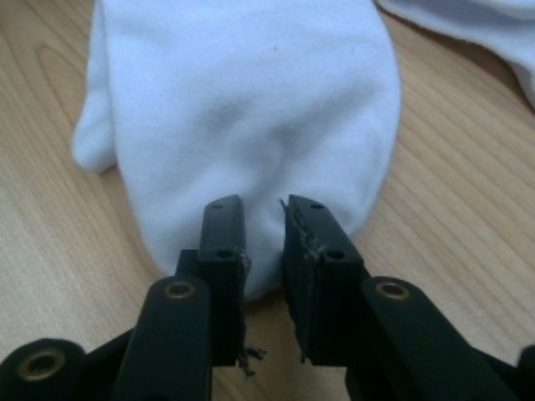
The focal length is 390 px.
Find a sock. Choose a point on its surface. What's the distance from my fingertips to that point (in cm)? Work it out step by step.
Where the fingertips would meet: at (254, 243), depth ≈ 11.2 cm
Sock: at (245, 95), depth ≈ 9.7 cm
Ahead = object depth - fingertip depth = 9.7 - 11.2 = -1.5 cm
Right of the fingertips ≈ -0.4 cm
Down from the fingertips ≈ -3.8 cm
Total distance = √(ahead² + right² + down²) = √((-1.5)² + (-0.4)² + (-3.8)²) = 4.1 cm
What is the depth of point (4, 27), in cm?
14.3
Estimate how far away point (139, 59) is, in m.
0.100
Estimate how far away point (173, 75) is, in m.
0.099
